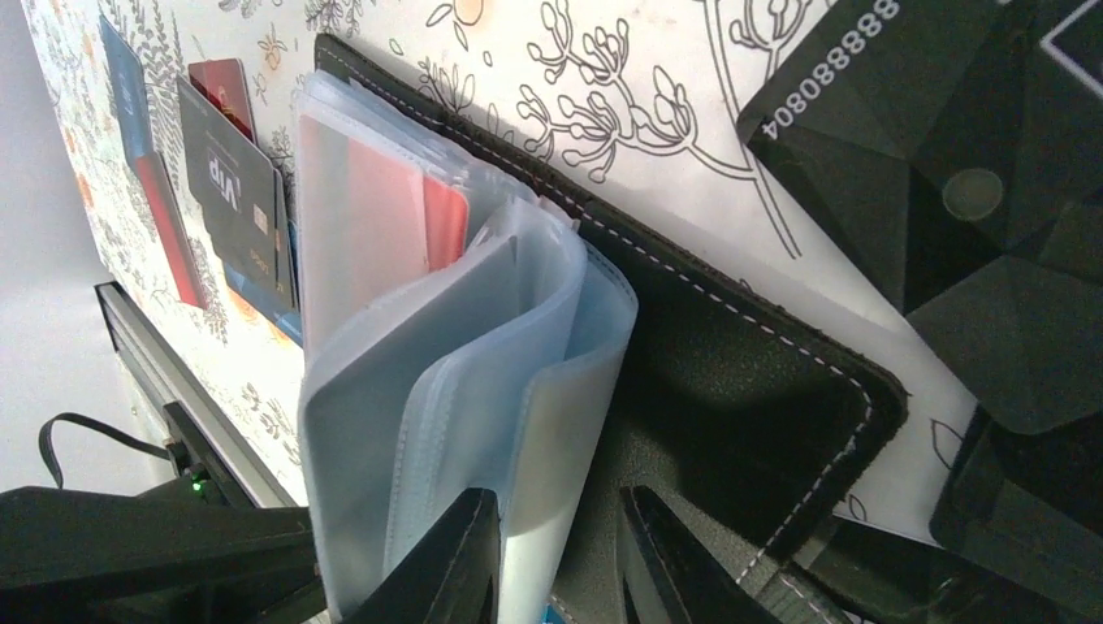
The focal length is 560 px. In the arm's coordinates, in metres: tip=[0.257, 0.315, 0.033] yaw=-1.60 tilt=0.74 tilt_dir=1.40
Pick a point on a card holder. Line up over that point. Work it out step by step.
Card holder: at (756, 415)
Spot straight below the gripper: (635, 464)
Error right in the image ≈ 0.022 m
Error up in the image ≈ 0.019 m
Image right, in the arm's axes = (cos(yaw), sin(yaw)) = (cos(-1.60), sin(-1.60)) = (-0.029, -1.000)
Image up, in the arm's axes = (-sin(yaw), cos(yaw)) = (1.000, -0.029)
Move = error right × image right + error up × image up = 0.022 × (-0.029, -1.000) + 0.019 × (1.000, -0.029) = (0.018, -0.023) m
New position = tip + move = (0.257, 0.315) + (0.018, -0.023) = (0.275, 0.292) m
Length of the move = √(0.018² + (-0.023)²) = 0.029 m
Lined up before the move (within 0.02 m)? 0.029 ≥ 0.02, so no
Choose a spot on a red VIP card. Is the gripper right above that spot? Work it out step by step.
Red VIP card: at (151, 172)
Spot straight below the gripper: (635, 464)
Error right in the image ≈ -0.316 m
Error up in the image ≈ 0.042 m
Image right, in the arm's axes = (cos(yaw), sin(yaw)) = (cos(-1.60), sin(-1.60)) = (-0.029, -1.000)
Image up, in the arm's axes = (-sin(yaw), cos(yaw)) = (1.000, -0.029)
Move = error right × image right + error up × image up = -0.316 × (-0.029, -1.000) + 0.042 × (1.000, -0.029) = (0.051, 0.315) m
New position = tip + move = (0.257, 0.315) + (0.051, 0.315) = (0.308, 0.630) m
Length of the move = √(0.051² + 0.315²) = 0.319 m
Lined up (within 0.02 m)? 0.319 ≥ 0.02, so no
